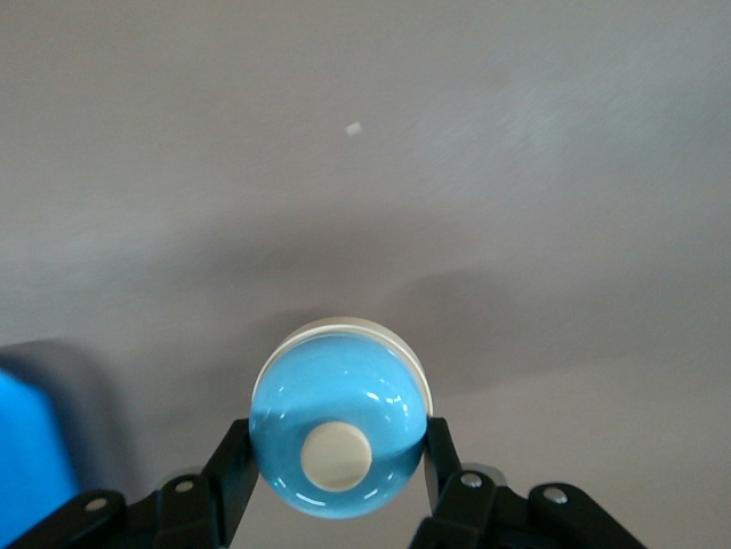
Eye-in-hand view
**What's the distance from my viewpoint to the blue bell (cm)? No need to be exact. Digits only.**
12

**Is the width of the blue bell above 3.3 cm? True or false?**
true

